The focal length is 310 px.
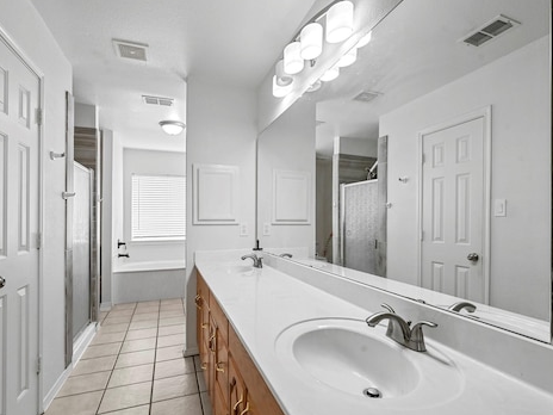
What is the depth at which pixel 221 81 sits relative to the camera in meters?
2.84

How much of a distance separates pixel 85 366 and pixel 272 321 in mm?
2281

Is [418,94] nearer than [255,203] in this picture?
Yes

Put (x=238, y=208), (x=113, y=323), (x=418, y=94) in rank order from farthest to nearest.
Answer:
(x=113, y=323)
(x=238, y=208)
(x=418, y=94)

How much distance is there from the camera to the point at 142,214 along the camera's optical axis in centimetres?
521

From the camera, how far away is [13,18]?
5.63ft

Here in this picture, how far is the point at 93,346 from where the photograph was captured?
116 inches

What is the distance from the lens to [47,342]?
6.62ft

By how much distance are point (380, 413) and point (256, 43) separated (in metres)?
2.35

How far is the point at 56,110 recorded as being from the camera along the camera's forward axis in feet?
7.33

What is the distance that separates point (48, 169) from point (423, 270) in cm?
224

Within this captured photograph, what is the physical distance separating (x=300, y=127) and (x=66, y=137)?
1711mm

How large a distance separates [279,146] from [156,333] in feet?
7.60

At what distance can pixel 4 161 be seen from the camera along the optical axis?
157cm

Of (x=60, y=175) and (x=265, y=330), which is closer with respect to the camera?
(x=265, y=330)

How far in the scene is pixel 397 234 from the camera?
1.16 metres

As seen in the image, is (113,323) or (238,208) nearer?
(238,208)

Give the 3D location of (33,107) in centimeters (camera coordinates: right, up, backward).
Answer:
(-137, 56, -189)

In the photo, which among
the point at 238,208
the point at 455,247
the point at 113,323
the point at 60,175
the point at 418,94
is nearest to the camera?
the point at 455,247

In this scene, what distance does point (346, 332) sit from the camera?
3.41 feet

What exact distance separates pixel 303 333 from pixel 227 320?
37 centimetres

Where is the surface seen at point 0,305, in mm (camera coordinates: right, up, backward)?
(-1287, -466, -1513)

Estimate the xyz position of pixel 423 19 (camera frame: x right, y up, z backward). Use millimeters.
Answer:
(516, 650, -1103)
